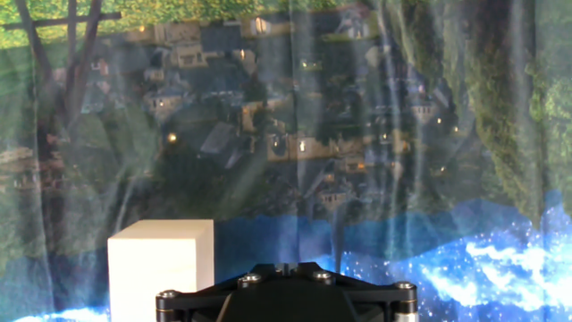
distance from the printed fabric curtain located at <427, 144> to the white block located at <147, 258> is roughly 22.6 centimeters
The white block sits 27.6 centimeters from the camera.
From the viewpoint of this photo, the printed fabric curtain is 32.2 centimeters away.
